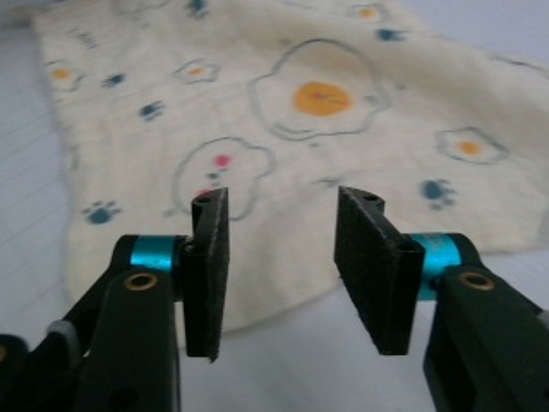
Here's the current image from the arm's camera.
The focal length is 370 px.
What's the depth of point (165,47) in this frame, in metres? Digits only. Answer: 0.269
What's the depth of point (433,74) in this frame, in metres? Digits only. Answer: 0.241
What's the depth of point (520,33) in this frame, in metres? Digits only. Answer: 0.266
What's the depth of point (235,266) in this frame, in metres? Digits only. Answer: 0.162
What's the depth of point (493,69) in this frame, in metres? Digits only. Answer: 0.243
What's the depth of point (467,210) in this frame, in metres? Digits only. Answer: 0.180
